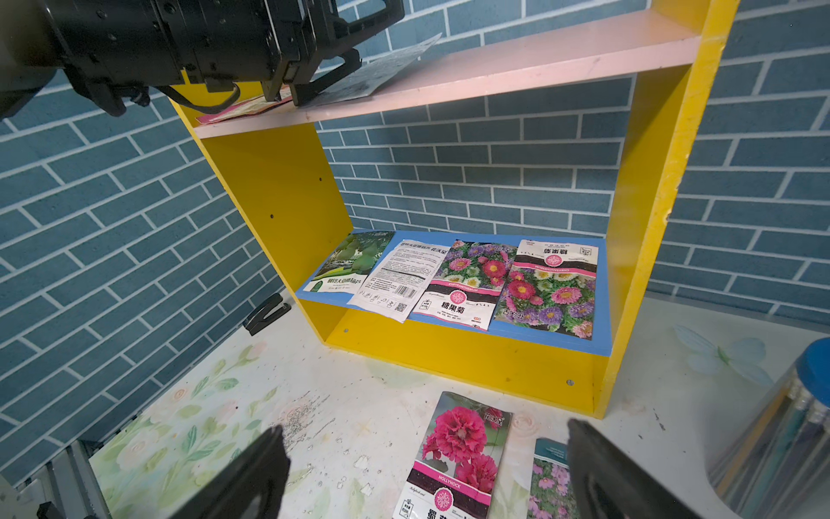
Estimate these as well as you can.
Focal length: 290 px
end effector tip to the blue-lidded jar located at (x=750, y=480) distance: 0.388 meters
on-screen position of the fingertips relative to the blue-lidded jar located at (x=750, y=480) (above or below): above
